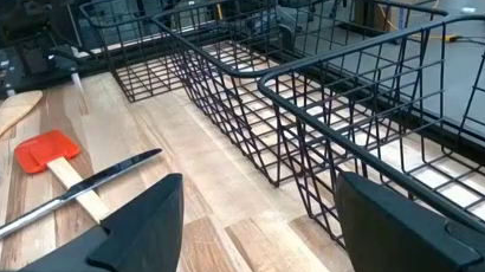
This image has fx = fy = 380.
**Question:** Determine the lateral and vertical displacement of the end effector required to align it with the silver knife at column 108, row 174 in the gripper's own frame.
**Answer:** left 13.6 cm and down 13.4 cm

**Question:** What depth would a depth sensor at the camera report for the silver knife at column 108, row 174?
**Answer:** around 39.3 cm

